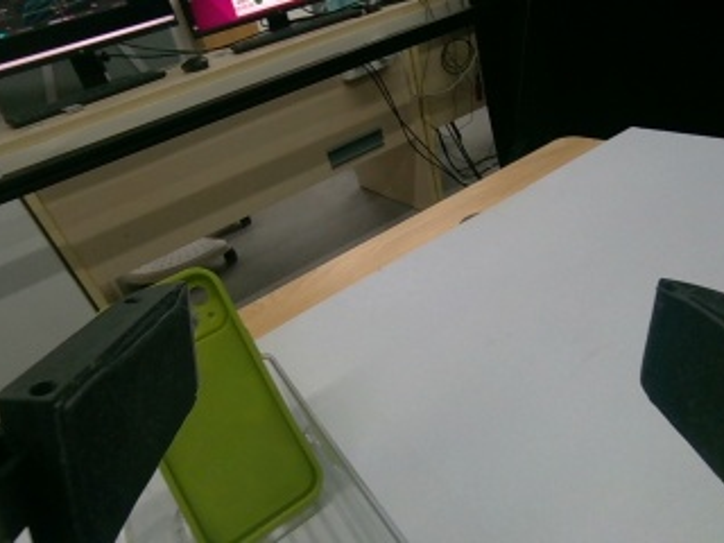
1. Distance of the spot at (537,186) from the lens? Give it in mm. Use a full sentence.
From the lens, the spot at (537,186) is about 546 mm away.
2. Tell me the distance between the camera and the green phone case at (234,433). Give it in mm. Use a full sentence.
From the lens, the green phone case at (234,433) is about 283 mm away.
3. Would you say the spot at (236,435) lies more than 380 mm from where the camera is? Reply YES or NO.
NO
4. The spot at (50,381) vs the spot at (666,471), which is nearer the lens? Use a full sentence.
Of the spot at (666,471) and the spot at (50,381), the one nearer the lens is the spot at (50,381).
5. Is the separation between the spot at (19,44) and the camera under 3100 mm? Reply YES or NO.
YES
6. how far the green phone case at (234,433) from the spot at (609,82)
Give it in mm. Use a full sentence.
The distance from the green phone case at (234,433) to the spot at (609,82) is 1415 mm.
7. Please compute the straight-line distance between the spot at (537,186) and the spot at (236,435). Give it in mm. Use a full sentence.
The real-world distance between the spot at (537,186) and the spot at (236,435) is approximately 421 mm.
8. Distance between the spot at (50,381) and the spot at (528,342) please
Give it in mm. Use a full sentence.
Measured in 3D, the distance from the spot at (50,381) to the spot at (528,342) is 337 mm.
